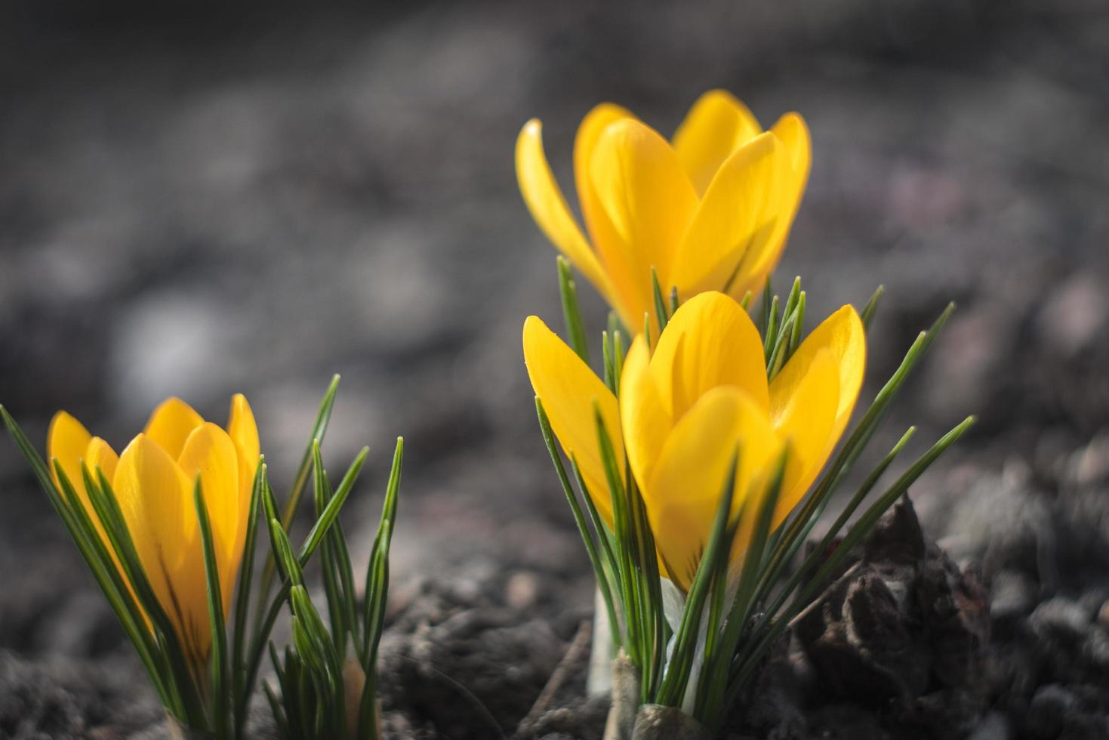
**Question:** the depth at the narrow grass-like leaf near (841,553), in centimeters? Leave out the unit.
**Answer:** 20.0

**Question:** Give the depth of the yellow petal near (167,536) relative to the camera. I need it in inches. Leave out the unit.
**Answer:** 7.9

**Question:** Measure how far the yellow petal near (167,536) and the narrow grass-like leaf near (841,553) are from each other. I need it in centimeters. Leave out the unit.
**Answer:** 9.5

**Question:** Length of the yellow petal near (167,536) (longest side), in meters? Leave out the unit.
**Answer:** 0.033

